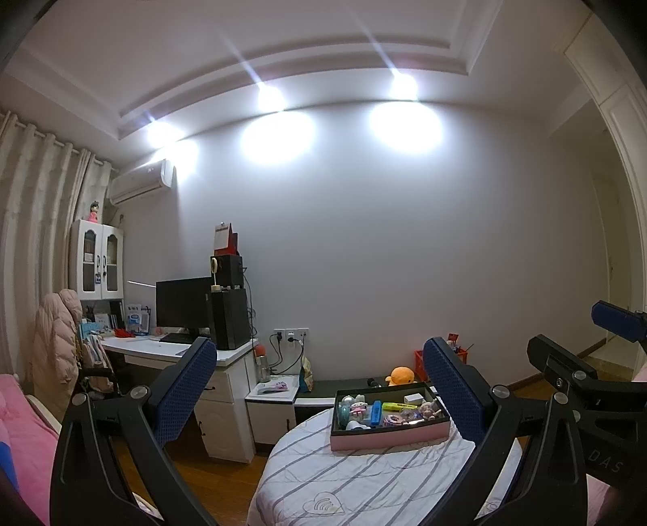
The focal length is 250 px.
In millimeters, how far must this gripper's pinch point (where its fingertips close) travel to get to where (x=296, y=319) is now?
1578

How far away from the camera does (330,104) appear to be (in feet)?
5.817

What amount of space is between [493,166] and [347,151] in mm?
1254

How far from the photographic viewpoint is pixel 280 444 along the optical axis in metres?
0.477

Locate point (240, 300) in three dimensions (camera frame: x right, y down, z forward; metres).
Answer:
(-0.497, 0.220, 1.542)

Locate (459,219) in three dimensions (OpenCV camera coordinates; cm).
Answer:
(104.5, -34.0, 159.5)

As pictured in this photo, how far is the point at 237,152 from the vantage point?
1.823 m

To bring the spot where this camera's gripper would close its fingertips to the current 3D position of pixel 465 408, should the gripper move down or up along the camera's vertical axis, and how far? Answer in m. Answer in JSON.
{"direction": "down", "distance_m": 0.017}

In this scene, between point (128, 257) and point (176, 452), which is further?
point (128, 257)

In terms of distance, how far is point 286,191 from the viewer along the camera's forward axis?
1743mm

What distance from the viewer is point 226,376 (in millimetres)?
1145

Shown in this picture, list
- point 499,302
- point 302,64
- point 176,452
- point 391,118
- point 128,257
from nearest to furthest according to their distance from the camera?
point 176,452, point 302,64, point 499,302, point 391,118, point 128,257

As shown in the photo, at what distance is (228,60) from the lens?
47.87 inches

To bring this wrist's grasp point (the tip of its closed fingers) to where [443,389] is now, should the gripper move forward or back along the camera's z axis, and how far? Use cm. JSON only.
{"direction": "back", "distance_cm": 4.4}

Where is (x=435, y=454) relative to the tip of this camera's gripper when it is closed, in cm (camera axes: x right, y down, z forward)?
(24.6, 35.8, 23.5)

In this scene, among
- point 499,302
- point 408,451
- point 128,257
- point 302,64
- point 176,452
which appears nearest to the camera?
point 408,451

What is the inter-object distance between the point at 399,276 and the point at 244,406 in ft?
4.215

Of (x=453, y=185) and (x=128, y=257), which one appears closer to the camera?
(x=453, y=185)

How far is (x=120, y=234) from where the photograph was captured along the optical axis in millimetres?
1880

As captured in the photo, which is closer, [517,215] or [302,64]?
[302,64]

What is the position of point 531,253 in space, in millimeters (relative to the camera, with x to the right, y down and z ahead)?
(1783, -102, 1498)

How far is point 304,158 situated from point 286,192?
0.304 meters

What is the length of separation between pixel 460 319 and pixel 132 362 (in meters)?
2.271

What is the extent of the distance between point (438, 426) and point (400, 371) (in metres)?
0.951

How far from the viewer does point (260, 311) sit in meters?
1.698

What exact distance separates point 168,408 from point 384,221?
170.5cm

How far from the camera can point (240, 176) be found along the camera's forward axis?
1799mm
